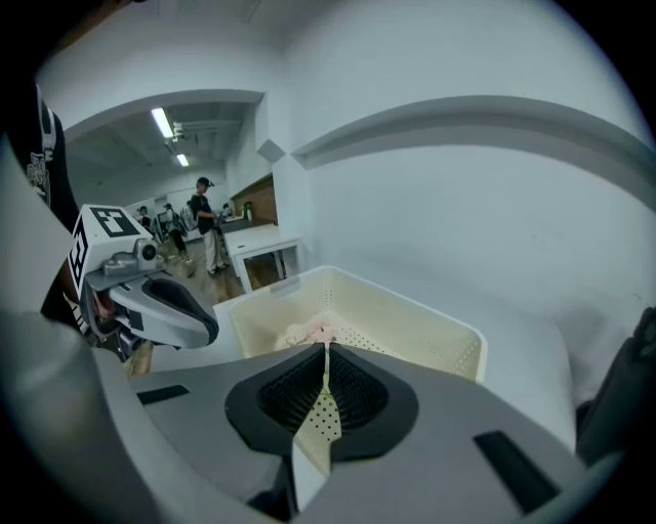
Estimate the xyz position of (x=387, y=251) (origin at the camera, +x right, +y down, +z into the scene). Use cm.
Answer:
(37.8, -8.5, 93.7)

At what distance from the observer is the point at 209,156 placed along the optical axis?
3732 millimetres

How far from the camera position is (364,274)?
1.157 m

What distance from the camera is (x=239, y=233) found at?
1.569 m

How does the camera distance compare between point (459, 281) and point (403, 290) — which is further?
point (403, 290)

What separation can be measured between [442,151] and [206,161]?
6.263 meters

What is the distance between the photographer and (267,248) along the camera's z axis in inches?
44.76

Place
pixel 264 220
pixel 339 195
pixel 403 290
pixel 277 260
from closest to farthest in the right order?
pixel 403 290 → pixel 339 195 → pixel 277 260 → pixel 264 220

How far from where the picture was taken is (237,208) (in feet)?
13.980

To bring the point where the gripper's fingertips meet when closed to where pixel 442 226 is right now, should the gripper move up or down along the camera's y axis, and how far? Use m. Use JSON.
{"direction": "up", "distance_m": 0.239}

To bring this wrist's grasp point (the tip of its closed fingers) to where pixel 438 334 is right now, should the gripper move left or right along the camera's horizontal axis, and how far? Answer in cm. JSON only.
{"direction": "right", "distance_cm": 19.3}

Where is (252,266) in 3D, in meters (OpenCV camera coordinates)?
(-1.349, 0.032, 2.627)

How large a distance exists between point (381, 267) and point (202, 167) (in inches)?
243.59

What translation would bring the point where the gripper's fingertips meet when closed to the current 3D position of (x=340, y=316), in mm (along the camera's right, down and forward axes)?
(42, 88, 301)

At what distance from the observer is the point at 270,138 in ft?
3.509

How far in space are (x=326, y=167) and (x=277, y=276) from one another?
5.541ft

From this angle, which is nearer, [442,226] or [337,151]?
[442,226]

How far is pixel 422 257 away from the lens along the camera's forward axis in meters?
0.766

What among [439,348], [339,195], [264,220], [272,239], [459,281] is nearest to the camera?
[439,348]

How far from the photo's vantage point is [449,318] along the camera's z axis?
0.204 metres

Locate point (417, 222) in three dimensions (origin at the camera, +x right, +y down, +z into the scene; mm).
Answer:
(473, -223, 737)

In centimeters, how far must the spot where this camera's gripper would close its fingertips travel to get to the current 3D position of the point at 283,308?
25.6

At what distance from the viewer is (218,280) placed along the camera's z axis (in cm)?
234.9

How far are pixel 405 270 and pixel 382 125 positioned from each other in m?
0.854

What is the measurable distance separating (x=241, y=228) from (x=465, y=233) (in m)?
2.286

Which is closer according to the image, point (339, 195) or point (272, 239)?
point (339, 195)

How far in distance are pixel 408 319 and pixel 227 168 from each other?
5.959m
